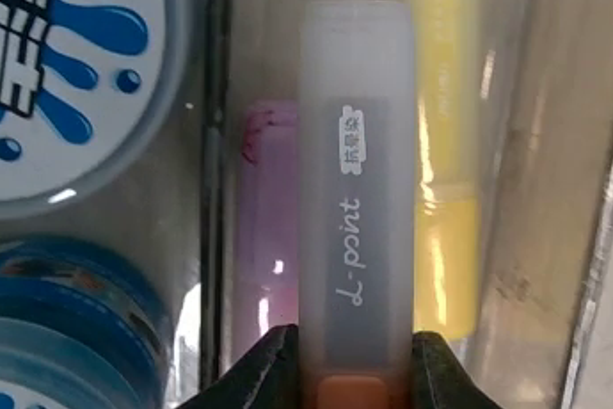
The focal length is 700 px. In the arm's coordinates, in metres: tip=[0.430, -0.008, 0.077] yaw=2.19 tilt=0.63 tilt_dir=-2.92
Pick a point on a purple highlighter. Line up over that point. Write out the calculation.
Purple highlighter: pixel (267, 180)
Going straight down, the gripper lands at: (357, 344)
Error right in the image ≈ -0.014 m
Error up in the image ≈ 0.029 m
Image right, in the arm's axes = (cos(yaw), sin(yaw)) = (cos(2.19), sin(2.19)) = (-0.580, 0.814)
Image up, in the arm's axes = (-sin(yaw), cos(yaw)) = (-0.814, -0.580)
Move = error right · image right + error up · image up = -0.014 · (-0.580, 0.814) + 0.029 · (-0.814, -0.580) = (-0.015, -0.028) m
Goal = tip + move = (0.430, -0.008) + (-0.015, -0.028) = (0.415, -0.036) m
Length of the move = √((-0.015)² + (-0.028)²) = 0.032 m
Lined up before the move (within 0.02 m)? 0.032 ≥ 0.02, so no
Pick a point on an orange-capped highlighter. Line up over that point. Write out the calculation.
Orange-capped highlighter: pixel (358, 54)
Going straight down, the gripper lands at: (357, 344)
Error right in the image ≈ 0.001 m
Error up in the image ≈ 0.060 m
Image right, in the arm's axes = (cos(yaw), sin(yaw)) = (cos(2.19), sin(2.19)) = (-0.580, 0.814)
Image up, in the arm's axes = (-sin(yaw), cos(yaw)) = (-0.814, -0.580)
Move = error right · image right + error up · image up = 0.001 · (-0.580, 0.814) + 0.060 · (-0.814, -0.580) = (-0.049, -0.034) m
Goal = tip + move = (0.430, -0.008) + (-0.049, -0.034) = (0.381, -0.042) m
Length of the move = √((-0.049)² + (-0.034)²) = 0.060 m
Lined up before the move (within 0.02 m)? 0.060 ≥ 0.02, so no
